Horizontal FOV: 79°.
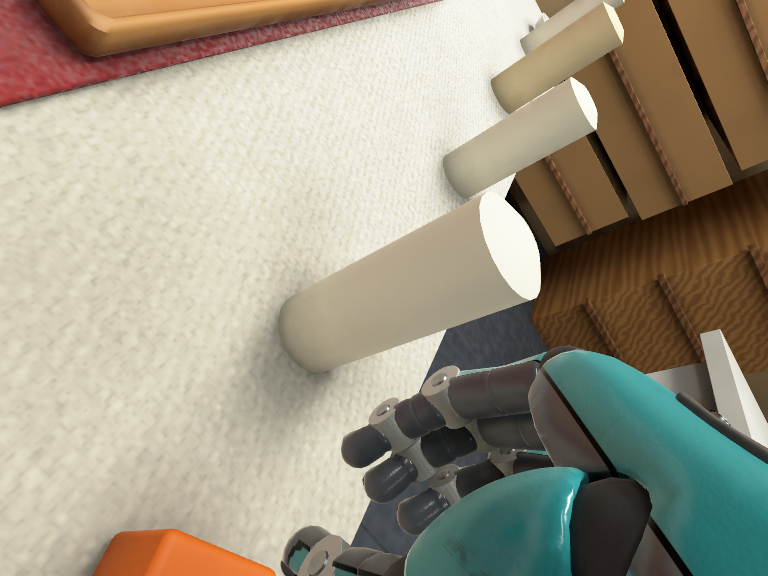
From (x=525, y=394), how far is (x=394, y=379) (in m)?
0.261

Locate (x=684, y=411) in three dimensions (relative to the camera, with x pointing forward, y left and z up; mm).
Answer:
(61, -40, -16)

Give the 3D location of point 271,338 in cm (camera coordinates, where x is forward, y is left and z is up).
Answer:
(27.4, 6.6, -3.0)

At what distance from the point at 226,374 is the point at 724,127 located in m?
2.133

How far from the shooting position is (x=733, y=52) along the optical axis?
1.623m

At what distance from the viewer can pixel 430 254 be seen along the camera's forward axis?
212 millimetres

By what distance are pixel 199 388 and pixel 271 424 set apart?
0.149 feet

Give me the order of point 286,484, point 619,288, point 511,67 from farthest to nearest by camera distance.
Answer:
1. point 619,288
2. point 511,67
3. point 286,484

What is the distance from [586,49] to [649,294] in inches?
71.79

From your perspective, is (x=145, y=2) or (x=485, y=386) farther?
(x=145, y=2)

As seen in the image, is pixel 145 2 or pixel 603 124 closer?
pixel 145 2

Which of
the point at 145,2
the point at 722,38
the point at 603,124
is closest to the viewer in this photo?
the point at 145,2

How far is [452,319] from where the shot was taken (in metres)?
0.222

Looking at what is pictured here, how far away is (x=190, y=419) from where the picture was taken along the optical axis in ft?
0.731

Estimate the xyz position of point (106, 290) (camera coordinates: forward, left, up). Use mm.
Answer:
(214, 128, -1)

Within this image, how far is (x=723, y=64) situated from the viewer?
165.1cm

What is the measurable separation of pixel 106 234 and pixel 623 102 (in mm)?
2055

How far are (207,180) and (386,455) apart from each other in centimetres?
21.0

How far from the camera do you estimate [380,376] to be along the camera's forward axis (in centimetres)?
33.4

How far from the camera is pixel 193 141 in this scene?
281 mm

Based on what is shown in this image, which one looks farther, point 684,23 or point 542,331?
point 542,331

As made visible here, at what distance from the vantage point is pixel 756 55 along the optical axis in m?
1.599

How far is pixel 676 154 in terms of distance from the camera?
1.854 meters
